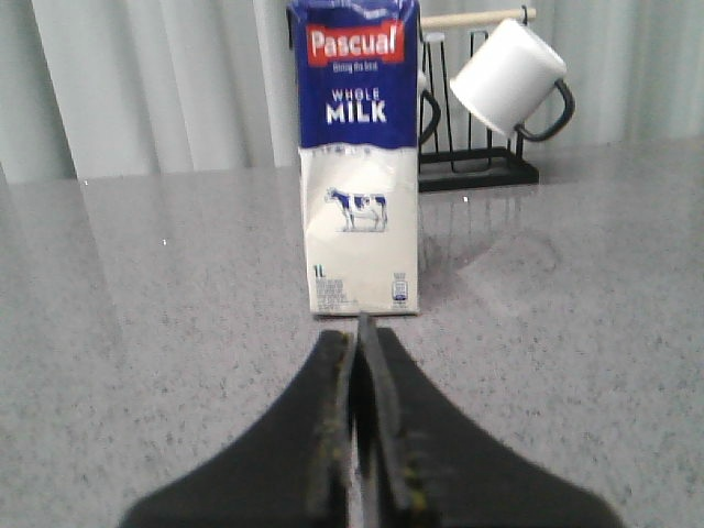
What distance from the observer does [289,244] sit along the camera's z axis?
49.5 centimetres

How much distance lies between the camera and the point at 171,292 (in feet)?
1.39

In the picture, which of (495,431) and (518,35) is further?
(518,35)

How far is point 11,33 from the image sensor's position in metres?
0.72

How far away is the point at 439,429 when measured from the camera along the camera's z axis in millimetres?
76

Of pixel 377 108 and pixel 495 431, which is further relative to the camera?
pixel 377 108

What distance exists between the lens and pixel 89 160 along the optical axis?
2.572 feet

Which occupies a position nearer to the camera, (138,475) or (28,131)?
(138,475)

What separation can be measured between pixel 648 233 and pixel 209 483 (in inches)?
18.82

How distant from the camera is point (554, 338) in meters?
0.32

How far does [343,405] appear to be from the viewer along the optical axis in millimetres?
86

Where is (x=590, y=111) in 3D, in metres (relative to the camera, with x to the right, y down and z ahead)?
(0.330, -0.178, 0.756)

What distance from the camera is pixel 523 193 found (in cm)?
58.6

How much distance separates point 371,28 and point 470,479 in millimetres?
277

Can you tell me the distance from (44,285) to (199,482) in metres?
0.46

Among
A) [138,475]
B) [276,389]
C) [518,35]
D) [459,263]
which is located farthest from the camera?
[518,35]

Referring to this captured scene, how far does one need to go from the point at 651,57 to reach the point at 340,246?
2.046 ft

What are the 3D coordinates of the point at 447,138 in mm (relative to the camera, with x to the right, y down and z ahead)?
(129, -139, 738)

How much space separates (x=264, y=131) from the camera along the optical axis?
2.534ft

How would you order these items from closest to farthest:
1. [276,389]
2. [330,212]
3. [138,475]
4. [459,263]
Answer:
[138,475] → [276,389] → [330,212] → [459,263]

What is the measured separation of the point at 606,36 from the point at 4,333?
748 millimetres

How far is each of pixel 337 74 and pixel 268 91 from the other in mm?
451

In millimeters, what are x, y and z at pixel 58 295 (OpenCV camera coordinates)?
(-233, 44, 432)
